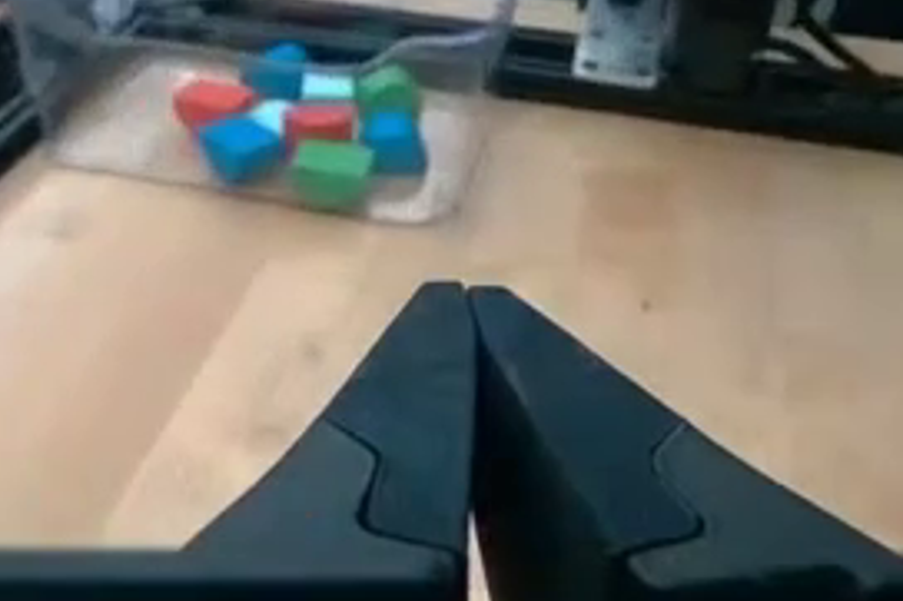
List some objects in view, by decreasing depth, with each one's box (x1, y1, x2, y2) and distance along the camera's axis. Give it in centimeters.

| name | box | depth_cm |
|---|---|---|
| red block | [173, 80, 256, 129] | 54.6 |
| blue block | [196, 116, 282, 186] | 54.6 |
| green block | [289, 139, 375, 209] | 54.0 |
| red block | [286, 103, 355, 146] | 53.9 |
| blue block | [362, 113, 428, 176] | 53.5 |
| green block | [355, 63, 422, 116] | 52.8 |

